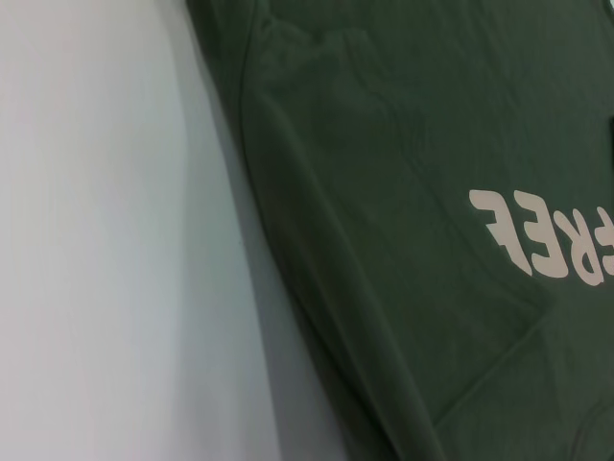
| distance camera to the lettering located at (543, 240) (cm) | 34.2 |
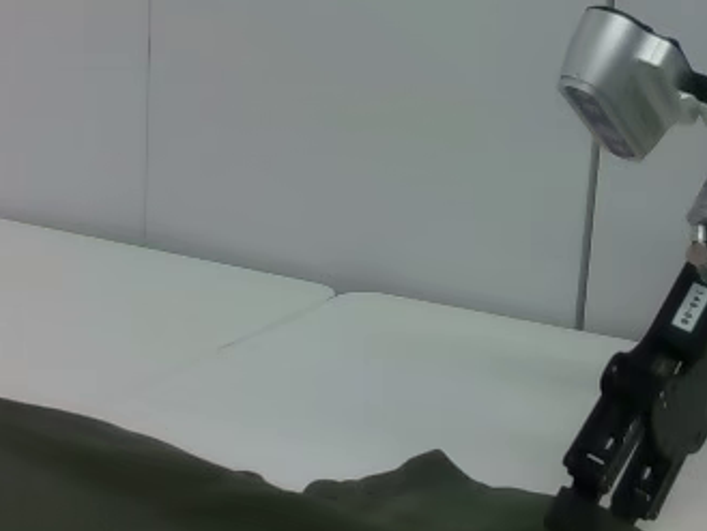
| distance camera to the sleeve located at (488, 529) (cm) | 59.1 |
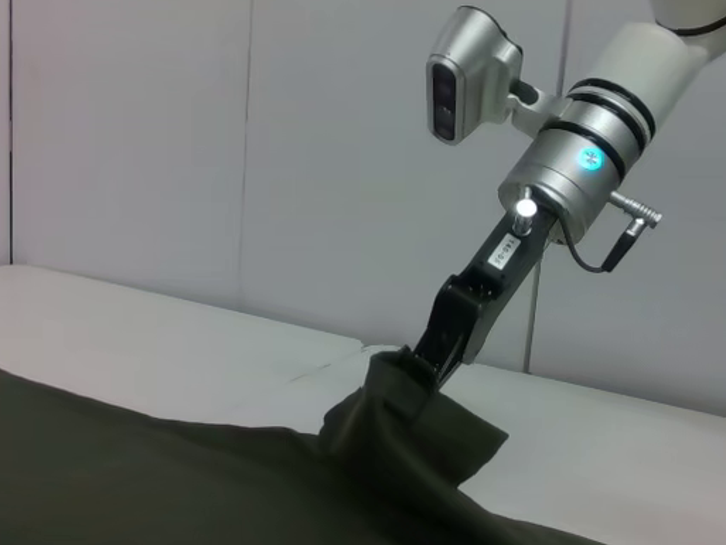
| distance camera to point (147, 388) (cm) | 78.0 |
